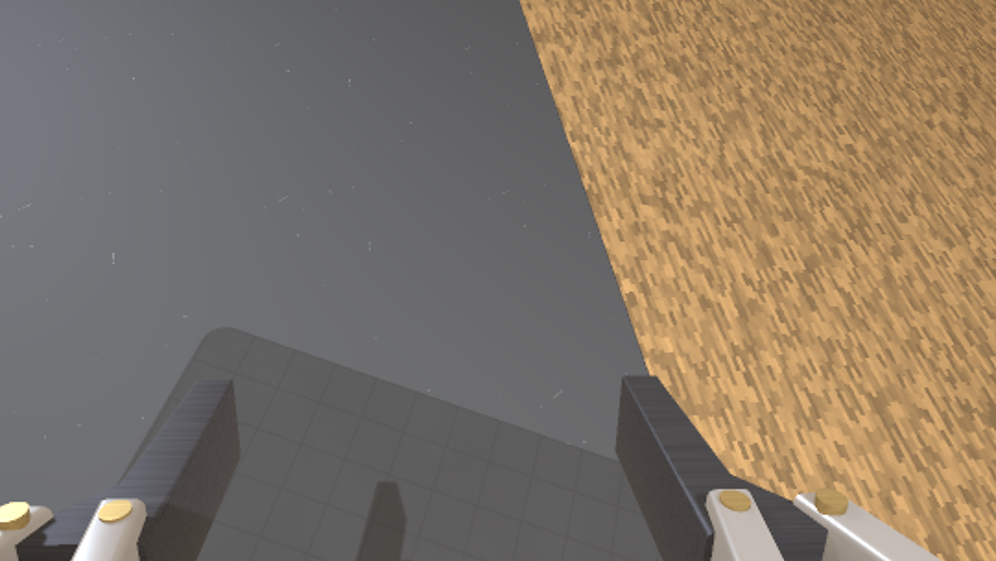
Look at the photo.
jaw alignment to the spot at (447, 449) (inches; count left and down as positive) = -0.3, 5.6
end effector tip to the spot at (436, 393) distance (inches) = 10.0
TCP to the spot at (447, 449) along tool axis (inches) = 7.7
